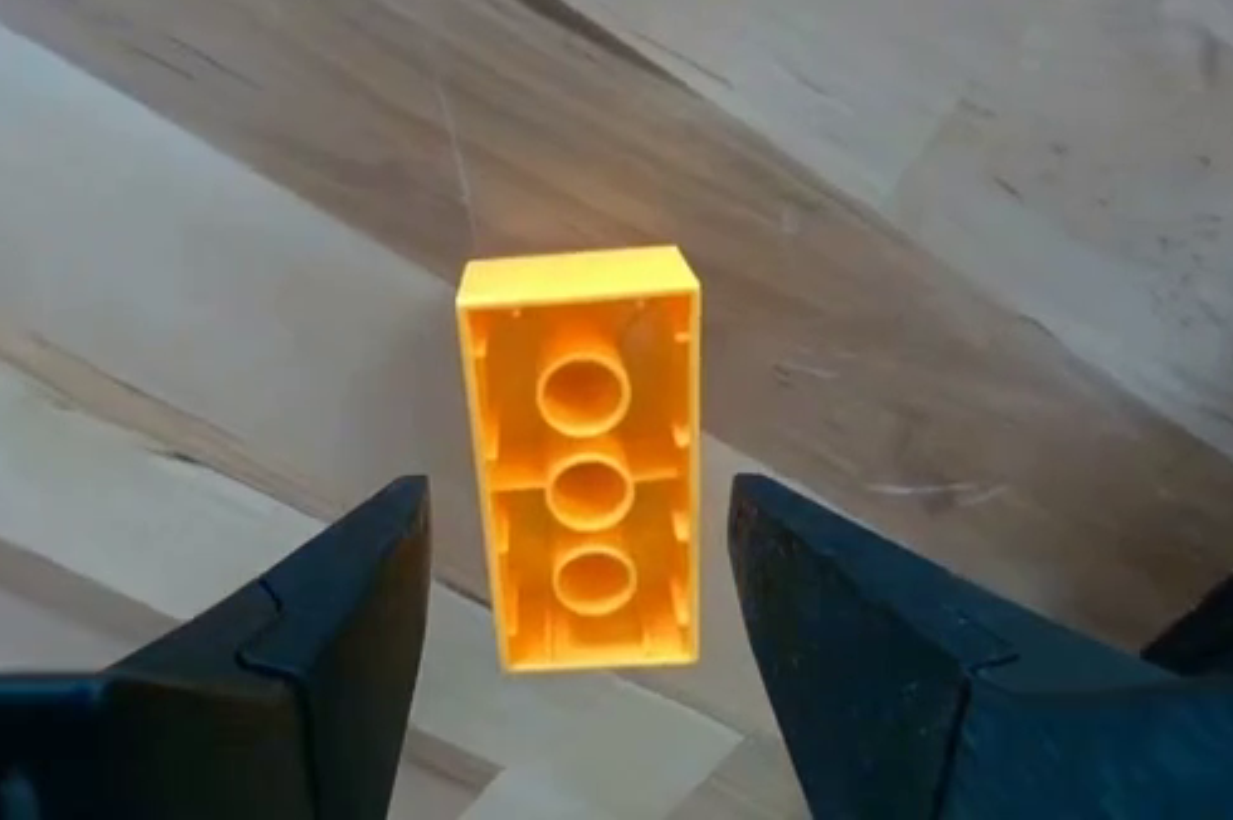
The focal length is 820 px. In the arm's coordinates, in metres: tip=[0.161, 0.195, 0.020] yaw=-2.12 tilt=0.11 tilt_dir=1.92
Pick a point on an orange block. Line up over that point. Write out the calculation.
Orange block: at (577, 320)
Going straight down, the gripper lands at: (589, 483)
Offset right in the image ~ -0.002 m
Offset up in the image ~ 0.023 m
Image right, in the arm's axes = (cos(yaw), sin(yaw)) = (cos(-2.12), sin(-2.12)) = (-0.522, -0.853)
Image up, in the arm's axes = (-sin(yaw), cos(yaw)) = (0.853, -0.522)
Move = offset right * image right + offset up * image up = -0.002 * (-0.522, -0.853) + 0.023 * (0.853, -0.522) = (0.021, -0.010) m
Goal = tip + move = (0.161, 0.195) + (0.021, -0.010) = (0.182, 0.185) m
Distance to move = sqrt(0.021**2 + (-0.010)**2) = 0.023 m
Lined up before the move (within 0.02 m)? 0.023 >= 0.02, so no
